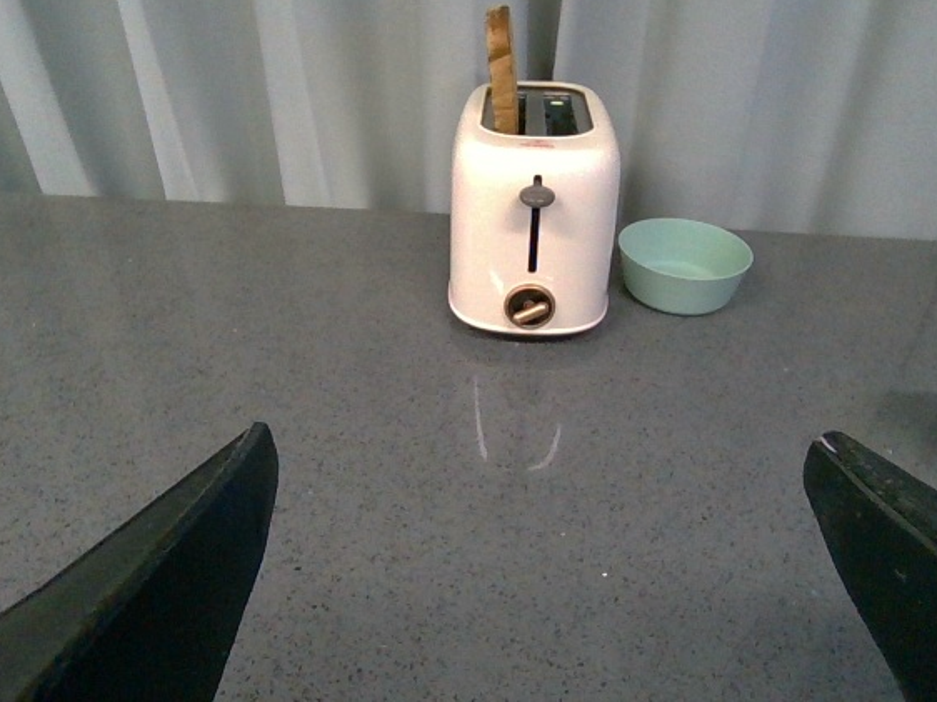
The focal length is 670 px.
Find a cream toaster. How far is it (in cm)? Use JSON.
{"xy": [534, 194], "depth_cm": 45.6}
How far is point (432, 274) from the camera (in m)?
0.66
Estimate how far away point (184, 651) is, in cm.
7.6
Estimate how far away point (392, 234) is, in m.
0.74
